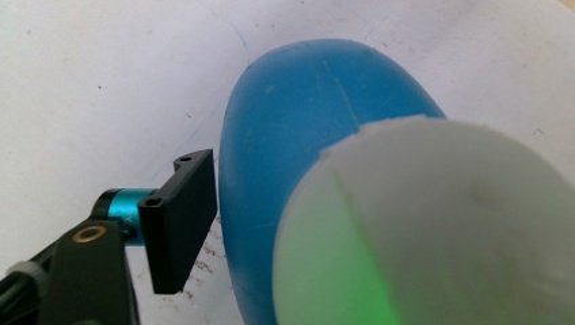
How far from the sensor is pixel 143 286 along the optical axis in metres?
0.21

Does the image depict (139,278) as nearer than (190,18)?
Yes

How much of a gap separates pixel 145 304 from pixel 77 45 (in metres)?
0.20

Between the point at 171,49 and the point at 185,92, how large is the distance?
0.122ft

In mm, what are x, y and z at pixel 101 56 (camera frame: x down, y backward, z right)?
(-83, -227, -145)

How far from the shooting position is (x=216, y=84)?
0.23 m

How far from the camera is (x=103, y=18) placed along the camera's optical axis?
0.756 feet

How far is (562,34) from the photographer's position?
238 mm

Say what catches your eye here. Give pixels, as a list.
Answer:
- white cap [434,229]

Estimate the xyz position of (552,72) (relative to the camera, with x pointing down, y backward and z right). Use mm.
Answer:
(-72, -234, 212)

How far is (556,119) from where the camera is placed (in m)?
0.23

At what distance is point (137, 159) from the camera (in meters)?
0.22

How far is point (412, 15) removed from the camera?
9.30 inches

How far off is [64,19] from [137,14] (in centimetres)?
5.6

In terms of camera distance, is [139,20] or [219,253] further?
[139,20]

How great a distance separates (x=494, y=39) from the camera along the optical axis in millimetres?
236
